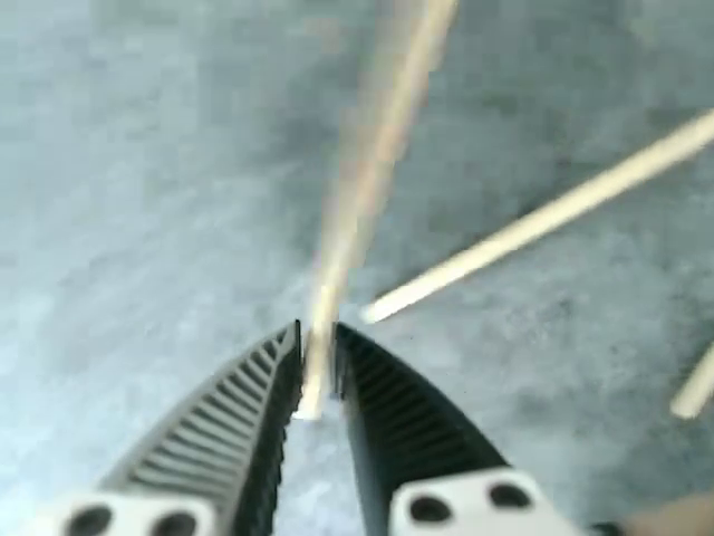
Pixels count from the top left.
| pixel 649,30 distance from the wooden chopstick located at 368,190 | 7.2 cm |
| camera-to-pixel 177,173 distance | 12.7 cm |
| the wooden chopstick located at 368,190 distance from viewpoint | 12.8 cm |
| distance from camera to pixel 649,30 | 11.2 cm |
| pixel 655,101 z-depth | 11.9 cm |
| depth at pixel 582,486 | 17.7 cm |
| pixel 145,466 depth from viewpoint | 8.3 cm |
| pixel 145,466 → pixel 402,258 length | 7.7 cm |
